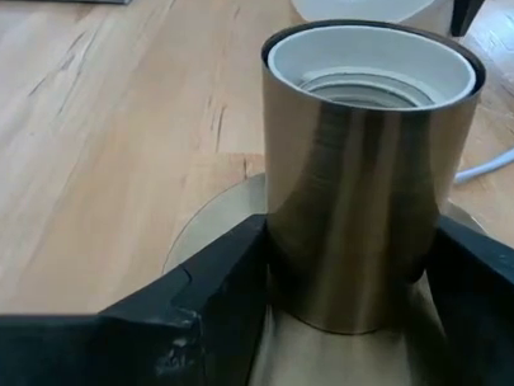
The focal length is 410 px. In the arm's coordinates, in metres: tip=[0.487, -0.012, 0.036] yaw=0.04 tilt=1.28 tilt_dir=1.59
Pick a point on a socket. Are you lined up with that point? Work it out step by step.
Socket: pixel (364, 170)
Going straight down, the gripper lands at: (352, 233)
Gap right in the picture: about -0.003 m
Gap up in the picture: about -0.018 m (measured parallel to the ground, though from here the point appears above the landing spot)
Picture right, in the arm's axes = (cos(yaw), sin(yaw)) = (cos(0.04), sin(0.04)) = (0.999, 0.040)
Picture up, in the arm's axes = (-sin(yaw), cos(yaw)) = (-0.040, 0.999)
Move = gap right * picture right + gap up * picture up = -0.003 * (0.999, 0.040) + (-0.018) * (-0.040, 0.999) = (-0.002, -0.018) m
Target = tip + move = (0.487, -0.012) + (-0.002, -0.018) = (0.485, -0.030) m
Distance to move = sqrt((-0.002)^2 + (-0.018)^2) = 0.018 m
Lined up (within 0.02 m)? 0.018 < 0.02, so yes
